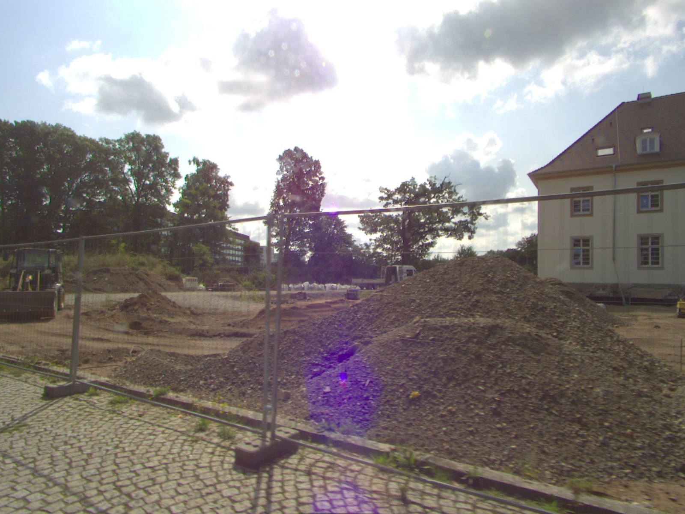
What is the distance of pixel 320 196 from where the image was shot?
7107cm

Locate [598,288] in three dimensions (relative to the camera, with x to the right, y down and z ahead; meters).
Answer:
(19.53, 2.33, 32.52)

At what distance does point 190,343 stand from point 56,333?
4.23 metres

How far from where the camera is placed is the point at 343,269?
59103 millimetres

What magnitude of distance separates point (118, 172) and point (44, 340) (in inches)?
2900

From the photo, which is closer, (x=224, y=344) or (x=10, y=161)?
(x=224, y=344)

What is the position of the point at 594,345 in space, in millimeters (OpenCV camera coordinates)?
(3620, 1231, 6116)

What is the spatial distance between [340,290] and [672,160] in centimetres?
2834

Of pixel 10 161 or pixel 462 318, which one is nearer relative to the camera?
pixel 462 318

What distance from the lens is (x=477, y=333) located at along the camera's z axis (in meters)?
5.42

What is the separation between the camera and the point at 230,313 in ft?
73.2

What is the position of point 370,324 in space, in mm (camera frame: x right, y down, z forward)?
(458, 1048, 6817)

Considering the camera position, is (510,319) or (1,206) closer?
(510,319)

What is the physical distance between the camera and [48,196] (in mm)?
71144

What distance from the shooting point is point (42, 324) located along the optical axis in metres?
13.3

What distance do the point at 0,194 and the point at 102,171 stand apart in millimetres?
19223

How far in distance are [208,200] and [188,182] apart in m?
8.08

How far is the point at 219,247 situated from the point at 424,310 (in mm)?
68923

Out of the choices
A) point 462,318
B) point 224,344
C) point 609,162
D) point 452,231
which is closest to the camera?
point 462,318

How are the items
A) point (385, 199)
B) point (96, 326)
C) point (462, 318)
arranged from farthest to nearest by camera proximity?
point (385, 199) → point (96, 326) → point (462, 318)

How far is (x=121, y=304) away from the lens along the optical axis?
18.7 m

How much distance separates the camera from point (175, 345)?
10.9 meters

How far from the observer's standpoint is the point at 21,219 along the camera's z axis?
71913 mm
